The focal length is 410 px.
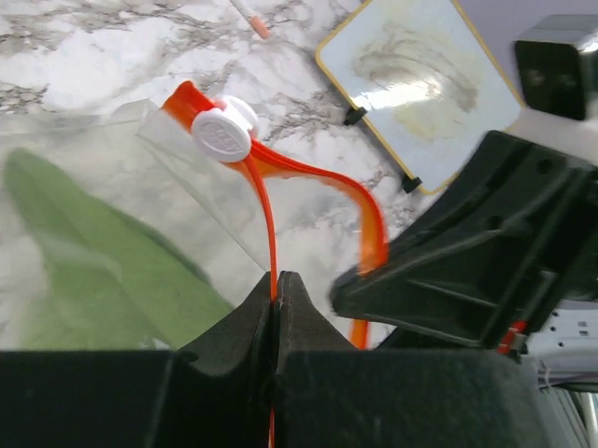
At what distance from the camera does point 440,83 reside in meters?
0.623

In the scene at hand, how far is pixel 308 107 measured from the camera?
59.2 centimetres

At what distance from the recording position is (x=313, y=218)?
0.541m

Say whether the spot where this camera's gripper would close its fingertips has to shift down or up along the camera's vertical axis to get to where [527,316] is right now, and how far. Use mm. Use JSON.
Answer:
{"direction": "down", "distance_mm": 25}

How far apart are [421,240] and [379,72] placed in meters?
0.483

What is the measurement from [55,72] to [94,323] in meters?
0.241

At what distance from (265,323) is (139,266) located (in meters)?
0.324

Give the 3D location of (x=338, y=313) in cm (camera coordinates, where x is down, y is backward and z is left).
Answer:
(4.1, -18.7, -1.8)

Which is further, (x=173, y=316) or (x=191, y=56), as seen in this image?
(x=191, y=56)

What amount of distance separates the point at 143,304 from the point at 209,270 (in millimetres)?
77

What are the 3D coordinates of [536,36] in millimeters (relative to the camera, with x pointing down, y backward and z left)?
(-89, -191, -113)

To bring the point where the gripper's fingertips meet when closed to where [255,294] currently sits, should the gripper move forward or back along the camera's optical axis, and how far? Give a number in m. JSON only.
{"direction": "back", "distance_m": 0.034}

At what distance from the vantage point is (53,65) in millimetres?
386

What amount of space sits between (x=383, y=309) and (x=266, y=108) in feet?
1.337

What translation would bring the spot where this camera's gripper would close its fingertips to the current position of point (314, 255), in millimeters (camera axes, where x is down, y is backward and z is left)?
(20, -374, -27)

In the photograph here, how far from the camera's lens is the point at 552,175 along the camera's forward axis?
0.175m

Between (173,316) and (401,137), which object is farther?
(401,137)

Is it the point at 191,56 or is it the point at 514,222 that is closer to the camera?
the point at 514,222

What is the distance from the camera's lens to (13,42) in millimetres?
369

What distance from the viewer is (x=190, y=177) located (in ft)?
1.455

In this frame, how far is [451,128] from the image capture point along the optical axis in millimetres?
643

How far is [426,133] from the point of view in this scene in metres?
0.642

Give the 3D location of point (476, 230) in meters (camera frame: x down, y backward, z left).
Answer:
(0.003, -0.183, -0.081)

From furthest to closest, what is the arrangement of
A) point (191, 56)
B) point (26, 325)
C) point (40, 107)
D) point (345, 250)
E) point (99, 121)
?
point (345, 250)
point (191, 56)
point (99, 121)
point (40, 107)
point (26, 325)

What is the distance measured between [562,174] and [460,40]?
1.714 feet

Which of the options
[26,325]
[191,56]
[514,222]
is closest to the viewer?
[514,222]

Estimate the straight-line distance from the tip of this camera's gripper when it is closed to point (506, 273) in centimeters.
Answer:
11.5
